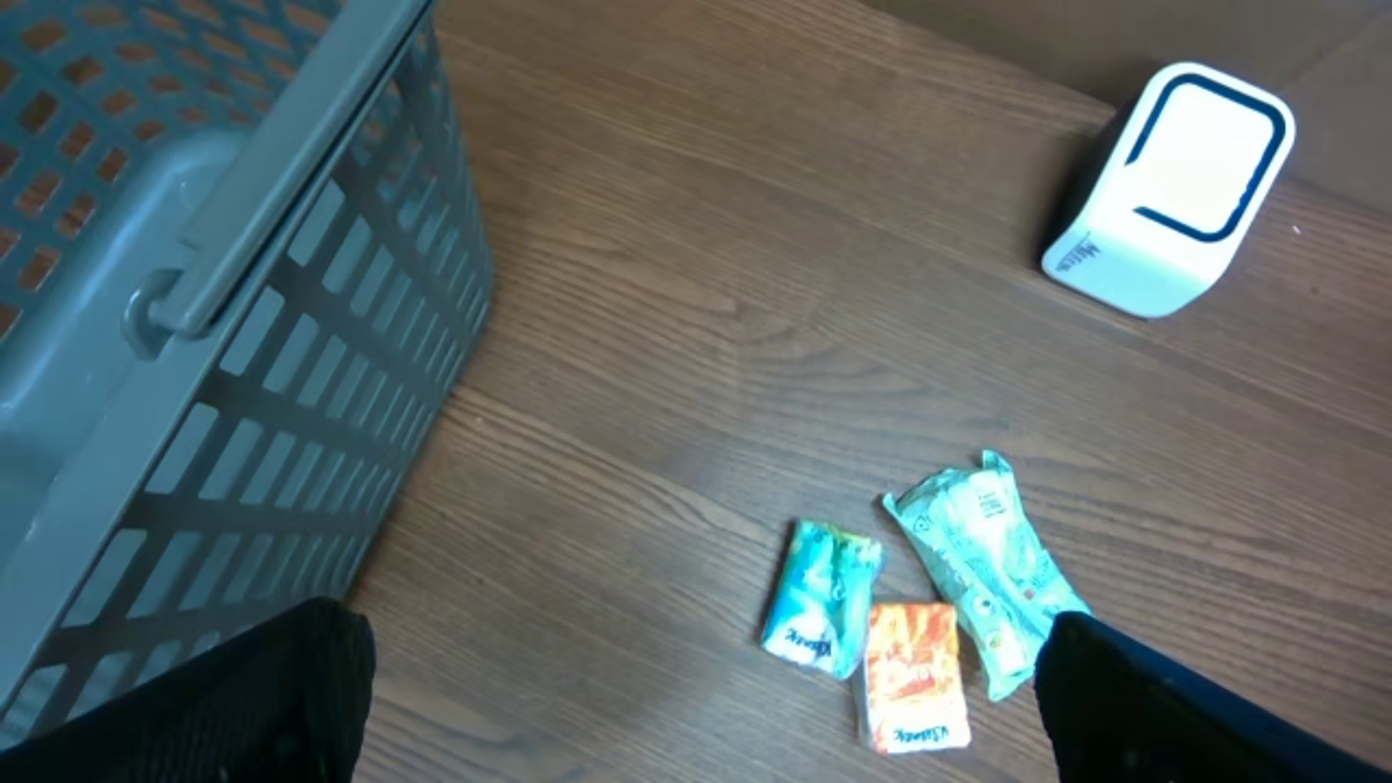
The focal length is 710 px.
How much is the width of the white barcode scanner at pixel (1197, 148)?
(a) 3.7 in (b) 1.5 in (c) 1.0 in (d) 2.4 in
(a) 3.7 in

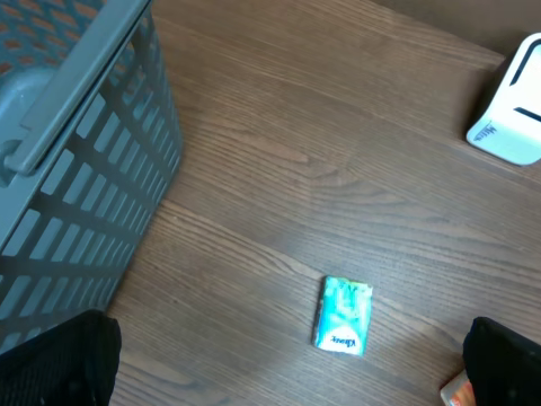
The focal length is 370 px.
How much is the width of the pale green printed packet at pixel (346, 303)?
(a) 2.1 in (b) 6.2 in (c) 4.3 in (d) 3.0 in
(a) 2.1 in

